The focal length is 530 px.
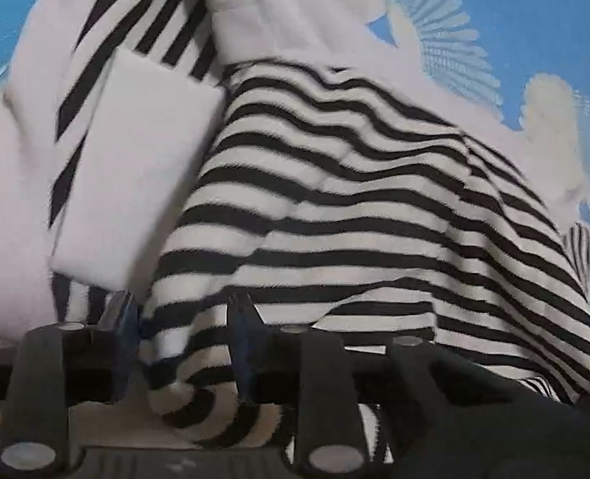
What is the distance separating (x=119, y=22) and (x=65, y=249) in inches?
4.11

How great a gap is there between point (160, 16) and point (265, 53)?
0.053m

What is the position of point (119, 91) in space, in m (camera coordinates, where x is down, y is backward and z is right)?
(-0.062, -0.207, -0.073)

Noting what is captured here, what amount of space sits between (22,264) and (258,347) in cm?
11.4

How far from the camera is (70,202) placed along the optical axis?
191 millimetres

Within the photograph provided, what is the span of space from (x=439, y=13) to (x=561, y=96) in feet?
0.652

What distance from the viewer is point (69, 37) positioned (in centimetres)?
19.7

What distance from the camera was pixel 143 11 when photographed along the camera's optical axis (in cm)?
21.8

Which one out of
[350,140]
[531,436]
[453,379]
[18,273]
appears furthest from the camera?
[350,140]

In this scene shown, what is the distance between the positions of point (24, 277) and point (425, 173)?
0.182 meters

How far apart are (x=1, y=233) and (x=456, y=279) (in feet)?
0.685

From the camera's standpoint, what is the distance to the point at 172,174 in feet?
0.708

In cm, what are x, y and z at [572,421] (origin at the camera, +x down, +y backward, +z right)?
(2.9, -7.2, 4.5)

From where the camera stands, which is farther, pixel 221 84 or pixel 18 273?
pixel 221 84

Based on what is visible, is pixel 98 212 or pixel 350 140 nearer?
pixel 98 212

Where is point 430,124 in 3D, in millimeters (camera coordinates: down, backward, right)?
(-58, -264, 71)

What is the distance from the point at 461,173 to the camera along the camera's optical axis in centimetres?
25.3

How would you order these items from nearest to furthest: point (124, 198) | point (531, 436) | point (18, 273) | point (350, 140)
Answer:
1. point (531, 436)
2. point (18, 273)
3. point (124, 198)
4. point (350, 140)

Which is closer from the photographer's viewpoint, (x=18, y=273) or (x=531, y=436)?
(x=531, y=436)

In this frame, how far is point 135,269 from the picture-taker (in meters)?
0.200

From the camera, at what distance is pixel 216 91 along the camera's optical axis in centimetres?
23.2

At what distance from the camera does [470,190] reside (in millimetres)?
257

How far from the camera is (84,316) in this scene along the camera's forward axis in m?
0.185
